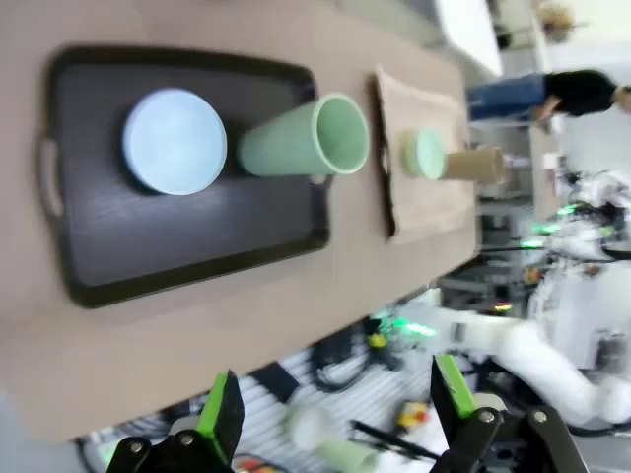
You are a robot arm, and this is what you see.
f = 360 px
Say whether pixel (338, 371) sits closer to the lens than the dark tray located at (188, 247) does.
no
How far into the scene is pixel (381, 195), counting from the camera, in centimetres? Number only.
76.6
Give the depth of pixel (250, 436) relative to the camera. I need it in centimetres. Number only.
69.1
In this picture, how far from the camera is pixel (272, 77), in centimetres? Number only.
51.6
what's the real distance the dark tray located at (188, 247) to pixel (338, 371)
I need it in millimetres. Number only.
593
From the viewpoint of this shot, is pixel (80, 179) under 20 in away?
yes
